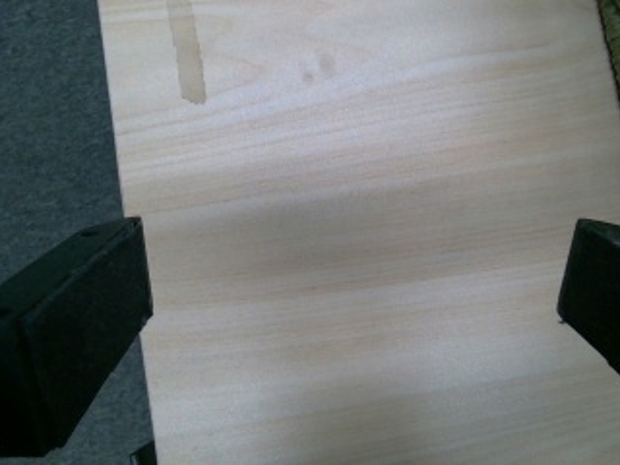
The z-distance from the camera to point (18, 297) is 63 millimetres.
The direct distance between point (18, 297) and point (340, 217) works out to 111 millimetres.
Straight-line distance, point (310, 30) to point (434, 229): 91 millimetres.
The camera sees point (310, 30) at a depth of 164 millimetres.
